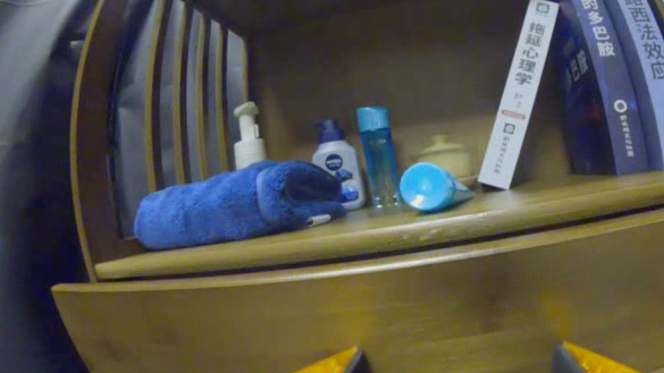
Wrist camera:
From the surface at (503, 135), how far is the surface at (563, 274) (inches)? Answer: 9.2 in
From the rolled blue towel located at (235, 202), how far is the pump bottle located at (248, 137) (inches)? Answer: 9.4 in
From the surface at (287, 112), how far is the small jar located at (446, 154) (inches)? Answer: 11.3 in
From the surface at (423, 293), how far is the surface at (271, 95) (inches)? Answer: 20.4 in
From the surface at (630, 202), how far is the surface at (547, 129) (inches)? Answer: 13.9 in
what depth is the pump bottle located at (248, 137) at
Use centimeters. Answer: 49.6 cm
